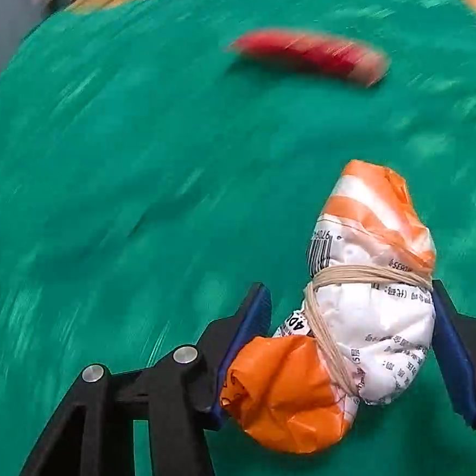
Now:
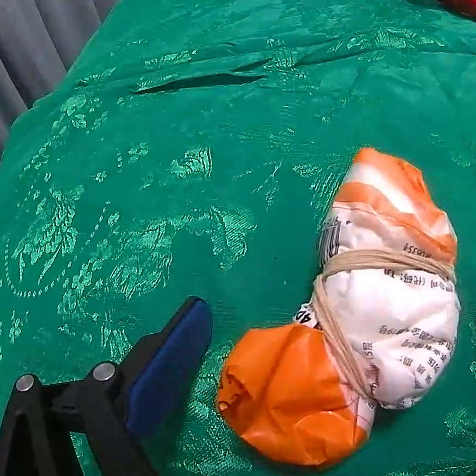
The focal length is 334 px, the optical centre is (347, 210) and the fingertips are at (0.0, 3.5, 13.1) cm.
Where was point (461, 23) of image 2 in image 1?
[319, 95]
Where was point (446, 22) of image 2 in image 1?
[300, 101]
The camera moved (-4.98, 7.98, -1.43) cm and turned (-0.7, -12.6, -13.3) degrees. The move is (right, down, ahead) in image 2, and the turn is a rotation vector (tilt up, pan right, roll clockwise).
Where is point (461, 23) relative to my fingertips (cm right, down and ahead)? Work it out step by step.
In image 1: (319, 95)
Lens distortion: too large to triangulate
Depth ~ 24.4 cm
Right of the camera ~ 9.9 cm
Down from the camera ~ -16.2 cm
From the fingertips = (right, down, depth) - fingertips = (9.9, -16.2, 24.4) - (0.0, 3.5, 13.1) = (9.9, -19.7, 11.3) cm
Between the fingers? no
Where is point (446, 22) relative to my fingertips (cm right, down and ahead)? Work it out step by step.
In image 1: (300, 101)
Lens distortion: too large to triangulate
Depth ~ 24.1 cm
Right of the camera ~ 8.3 cm
Down from the camera ~ -15.9 cm
From the fingertips = (right, down, depth) - fingertips = (8.3, -15.9, 24.1) - (0.0, 3.5, 13.1) = (8.3, -19.4, 11.0) cm
Between the fingers? no
